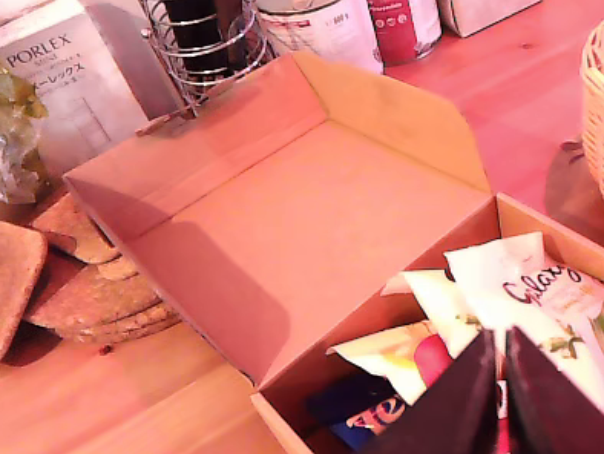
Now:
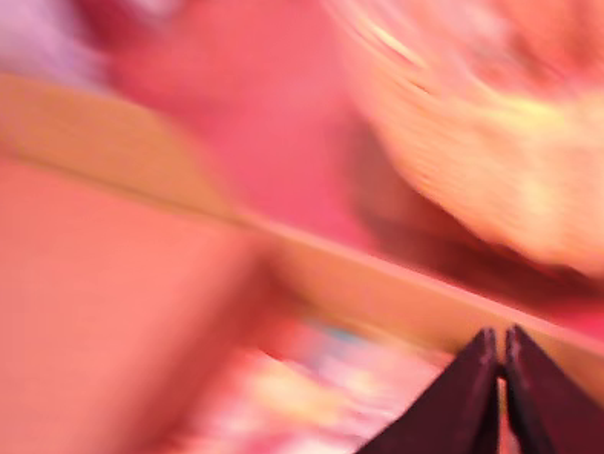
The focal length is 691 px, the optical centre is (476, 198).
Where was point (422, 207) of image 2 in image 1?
[603, 211]
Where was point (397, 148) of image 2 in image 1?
[593, 159]
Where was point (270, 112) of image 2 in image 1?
[494, 126]
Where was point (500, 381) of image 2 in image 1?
on the gripper
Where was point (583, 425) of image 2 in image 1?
on the gripper
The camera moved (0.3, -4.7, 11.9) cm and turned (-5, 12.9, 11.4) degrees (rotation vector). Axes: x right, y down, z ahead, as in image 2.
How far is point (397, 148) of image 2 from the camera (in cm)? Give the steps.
Same point in image 1: (593, 159)
Lens distortion: small
Without the rotation = (593, 159) rotated by (5, -12.9, -11.4) degrees = (422, 92)
Parallax in y = 92 - 148 = -56 px
Pixels from centre = 92 - 198 = -106 px
Depth = (focal length * move down - pixels from centre * move ahead) / parallax = (691 * (-4.7) - (-106) * 11.9) / (-56) = (-3247.7 - (-1261.4)) / (-56) = -1986.3 / (-56) = 35.5 cm
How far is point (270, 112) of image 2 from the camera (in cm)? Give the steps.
Same point in image 1: (494, 126)
Lens distortion: small
Without the rotation = (494, 126) rotated by (5, -12.9, -11.4) degrees = (315, 76)
Parallax in x = 315 - 270 = 45 px
Pixels from centre = 315 - 476 = -161 px
Depth = (focal length * move right - pixels from centre * move ahead) / parallax = (691 * 0.3 - (-161) * 11.9) / 45 = (207.3 - (-1915.9)) / 45 = 2123.2 / 45 = 47.2 cm
